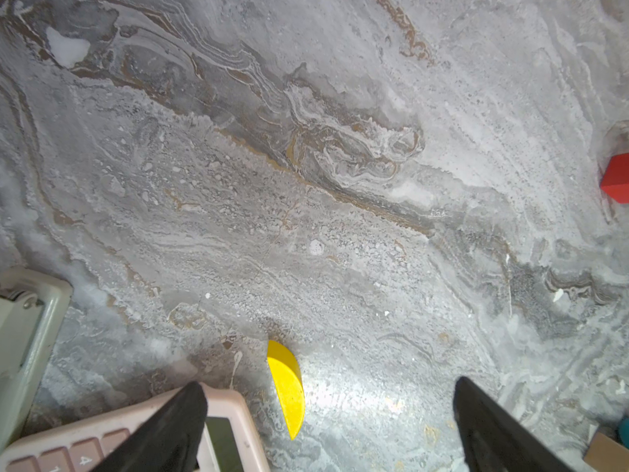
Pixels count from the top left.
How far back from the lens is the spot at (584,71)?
0.209 meters
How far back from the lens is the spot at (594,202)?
0.215 meters
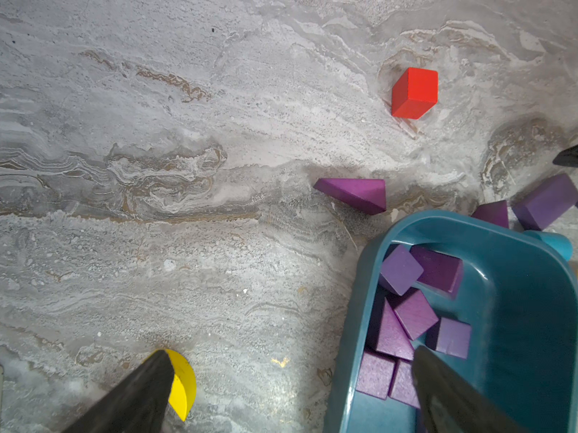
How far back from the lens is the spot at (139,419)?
0.076 meters
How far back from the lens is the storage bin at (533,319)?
0.195 meters
